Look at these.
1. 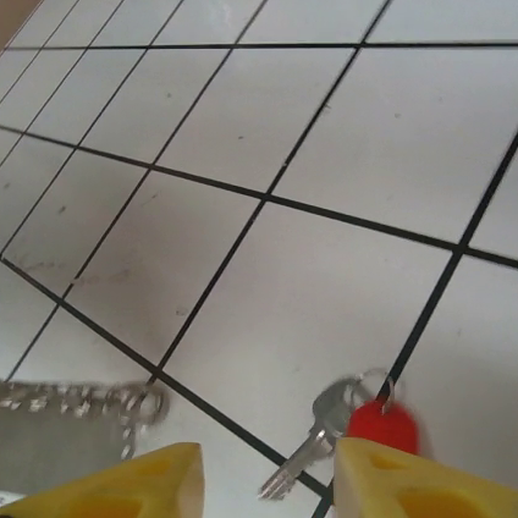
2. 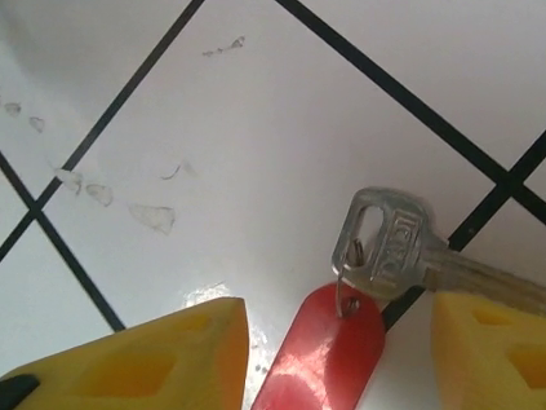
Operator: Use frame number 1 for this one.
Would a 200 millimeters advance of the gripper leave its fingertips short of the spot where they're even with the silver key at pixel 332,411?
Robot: no
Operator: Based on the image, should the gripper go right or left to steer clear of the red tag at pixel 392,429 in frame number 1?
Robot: left
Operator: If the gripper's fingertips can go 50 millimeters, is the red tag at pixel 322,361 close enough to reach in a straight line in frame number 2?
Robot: yes
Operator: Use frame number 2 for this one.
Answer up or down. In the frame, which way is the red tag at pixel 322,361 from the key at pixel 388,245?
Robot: down
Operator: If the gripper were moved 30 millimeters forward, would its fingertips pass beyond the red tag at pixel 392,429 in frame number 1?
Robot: no
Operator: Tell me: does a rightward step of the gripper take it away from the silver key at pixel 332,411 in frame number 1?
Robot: no
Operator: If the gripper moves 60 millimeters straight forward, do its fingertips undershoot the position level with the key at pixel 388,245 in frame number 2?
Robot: no
